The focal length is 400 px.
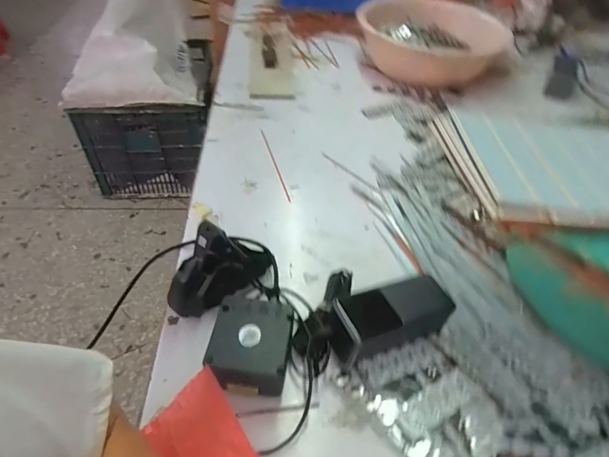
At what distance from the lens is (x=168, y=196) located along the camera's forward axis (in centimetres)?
165.8

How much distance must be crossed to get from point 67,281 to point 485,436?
140.2 centimetres

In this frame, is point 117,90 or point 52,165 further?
point 52,165

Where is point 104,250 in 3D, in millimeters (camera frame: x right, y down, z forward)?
(-720, 80, 1459)

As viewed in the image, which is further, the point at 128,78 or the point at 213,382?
the point at 128,78

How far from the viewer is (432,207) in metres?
0.591

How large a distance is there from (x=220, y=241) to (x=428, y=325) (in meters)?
0.241

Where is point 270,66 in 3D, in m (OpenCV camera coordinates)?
(-0.073, -0.345, 0.861)

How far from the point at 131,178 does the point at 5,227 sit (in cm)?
47.1

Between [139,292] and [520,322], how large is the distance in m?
1.212

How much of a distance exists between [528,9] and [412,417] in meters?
1.238

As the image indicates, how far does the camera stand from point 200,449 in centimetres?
32.4

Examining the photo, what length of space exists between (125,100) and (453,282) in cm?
127.3

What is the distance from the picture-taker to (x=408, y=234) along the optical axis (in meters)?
0.537

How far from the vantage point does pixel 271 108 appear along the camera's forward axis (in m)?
0.777

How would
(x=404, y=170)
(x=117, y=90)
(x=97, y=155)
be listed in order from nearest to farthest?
(x=404, y=170), (x=117, y=90), (x=97, y=155)

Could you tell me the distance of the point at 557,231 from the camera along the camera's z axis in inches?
12.50

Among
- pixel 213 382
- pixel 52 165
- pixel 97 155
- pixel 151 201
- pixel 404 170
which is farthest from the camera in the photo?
pixel 52 165

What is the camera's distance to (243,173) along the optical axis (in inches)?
24.36

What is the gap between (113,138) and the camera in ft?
4.830

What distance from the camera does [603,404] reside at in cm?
38.6

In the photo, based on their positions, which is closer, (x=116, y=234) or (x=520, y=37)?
(x=520, y=37)

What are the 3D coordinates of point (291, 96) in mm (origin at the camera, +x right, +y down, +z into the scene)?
(-25, -260, 798)
